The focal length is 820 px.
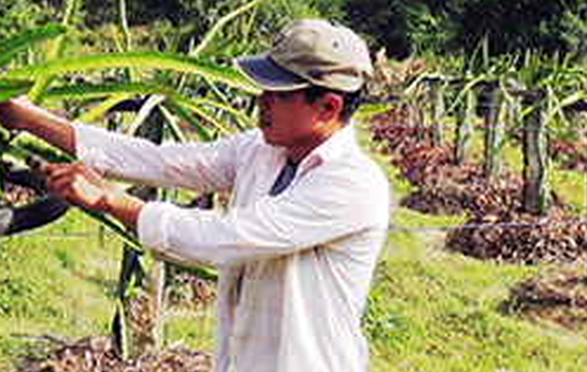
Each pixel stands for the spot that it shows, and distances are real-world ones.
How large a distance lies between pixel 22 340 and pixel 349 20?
96.3 ft

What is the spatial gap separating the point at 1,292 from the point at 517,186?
554 centimetres

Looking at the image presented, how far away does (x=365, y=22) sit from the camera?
32.4 meters

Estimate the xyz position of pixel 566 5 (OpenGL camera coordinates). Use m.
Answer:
(7.52, 5.04, -23.25)

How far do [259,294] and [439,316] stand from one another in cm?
384

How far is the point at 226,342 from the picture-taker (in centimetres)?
179

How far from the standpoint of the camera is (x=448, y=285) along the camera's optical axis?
6.00 meters

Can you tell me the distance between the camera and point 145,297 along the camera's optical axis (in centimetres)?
380

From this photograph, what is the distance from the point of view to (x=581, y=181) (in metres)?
10.5

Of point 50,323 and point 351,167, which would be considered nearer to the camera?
point 351,167

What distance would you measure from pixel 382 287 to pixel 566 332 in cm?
119

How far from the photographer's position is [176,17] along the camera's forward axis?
3560 cm

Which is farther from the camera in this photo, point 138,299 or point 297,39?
point 138,299

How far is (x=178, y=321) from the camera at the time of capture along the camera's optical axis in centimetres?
486

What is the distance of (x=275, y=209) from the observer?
157 cm

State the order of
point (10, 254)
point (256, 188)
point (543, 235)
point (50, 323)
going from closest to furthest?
point (256, 188) → point (50, 323) → point (10, 254) → point (543, 235)

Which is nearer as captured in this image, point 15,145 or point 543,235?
point 15,145

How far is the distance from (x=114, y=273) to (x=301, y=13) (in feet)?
74.6

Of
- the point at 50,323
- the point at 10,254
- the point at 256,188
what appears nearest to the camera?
the point at 256,188

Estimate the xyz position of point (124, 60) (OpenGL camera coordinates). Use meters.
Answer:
(-0.29, 0.22, -1.37)

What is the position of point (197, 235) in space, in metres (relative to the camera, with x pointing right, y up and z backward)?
(-0.18, -0.09, -1.50)

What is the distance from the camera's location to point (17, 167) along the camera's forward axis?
57.0 inches

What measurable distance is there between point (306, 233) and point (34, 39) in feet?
2.05
